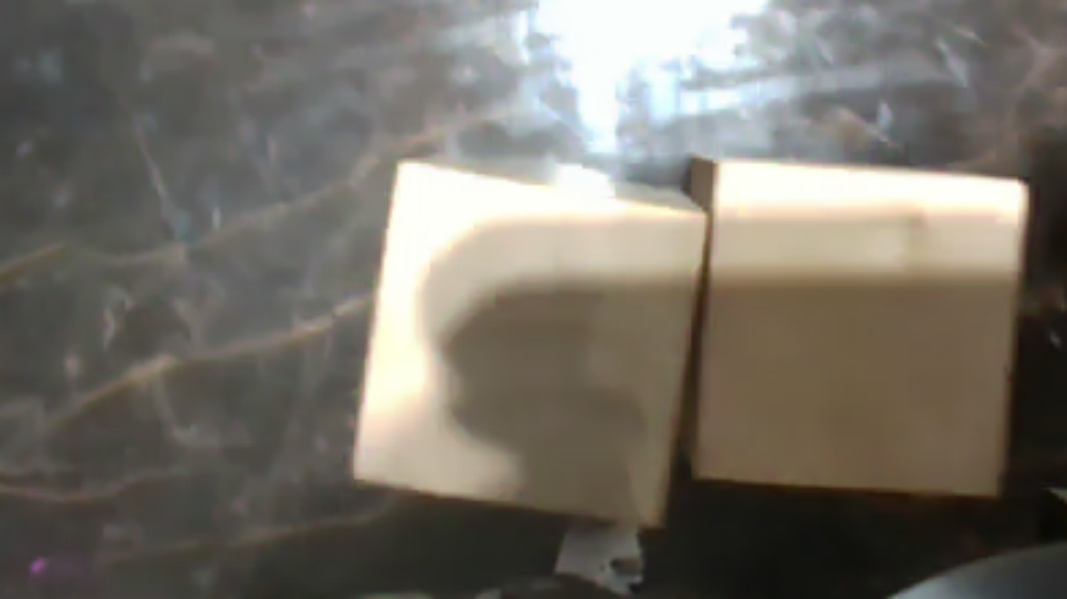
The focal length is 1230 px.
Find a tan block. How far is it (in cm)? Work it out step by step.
Position in the image: (540, 270)
Edge pixels: (377, 312), (684, 358)
Size in the image = √((684 - 377)² + (358 - 312)²) = 310 px
Physical size ≈ 4.7 cm
Depth = focal length × physical size / size in the image = 1230 × 4.7 / 310 = 18.6 cm
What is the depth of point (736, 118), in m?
0.233
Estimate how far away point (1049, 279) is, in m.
0.237
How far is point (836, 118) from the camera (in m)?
0.233
